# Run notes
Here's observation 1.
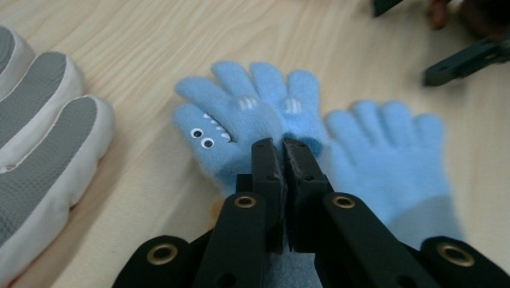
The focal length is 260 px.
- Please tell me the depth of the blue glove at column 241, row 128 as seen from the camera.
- Around 129 millimeters.
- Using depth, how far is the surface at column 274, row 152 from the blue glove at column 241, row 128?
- My estimate is 36 millimeters.
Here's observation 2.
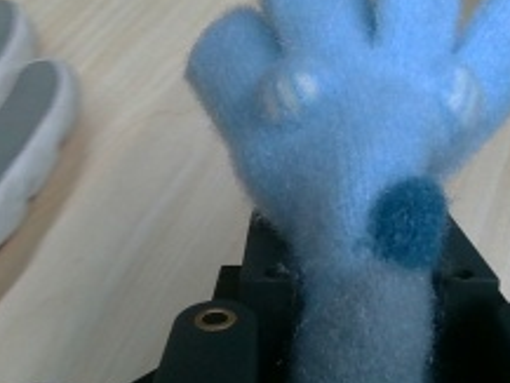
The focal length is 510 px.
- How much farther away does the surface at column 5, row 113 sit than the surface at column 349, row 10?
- Roughly 92 millimeters farther from the camera.
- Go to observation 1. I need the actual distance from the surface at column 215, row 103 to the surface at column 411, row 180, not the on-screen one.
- Best guess: 114 millimeters.
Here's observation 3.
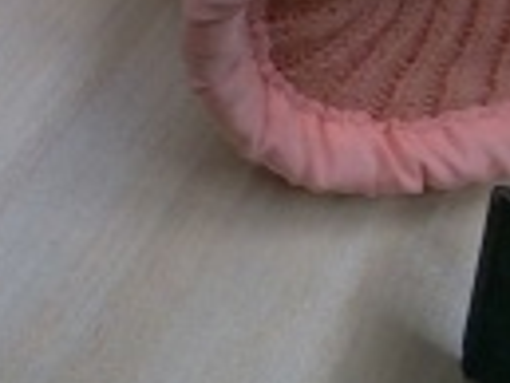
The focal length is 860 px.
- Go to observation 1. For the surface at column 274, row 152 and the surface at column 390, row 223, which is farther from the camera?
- The surface at column 390, row 223 sits farther back.
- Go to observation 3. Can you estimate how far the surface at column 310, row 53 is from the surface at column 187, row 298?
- It's about 36 millimeters.
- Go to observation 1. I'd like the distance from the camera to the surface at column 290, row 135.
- Maybe 138 millimeters.
